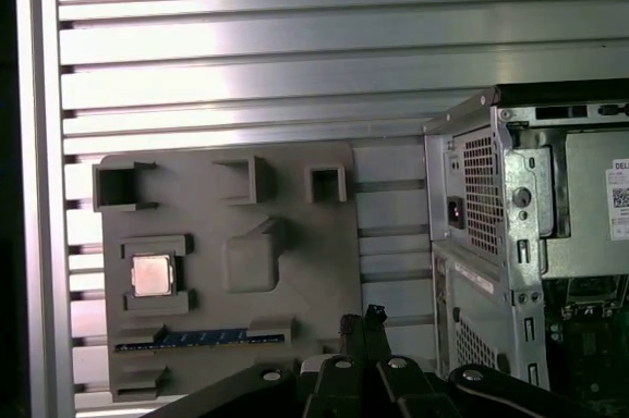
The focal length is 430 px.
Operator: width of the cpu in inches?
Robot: approx. 1.4 in
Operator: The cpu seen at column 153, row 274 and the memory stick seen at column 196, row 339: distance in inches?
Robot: approx. 2.5 in
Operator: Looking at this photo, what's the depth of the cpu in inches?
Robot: approx. 14.1 in
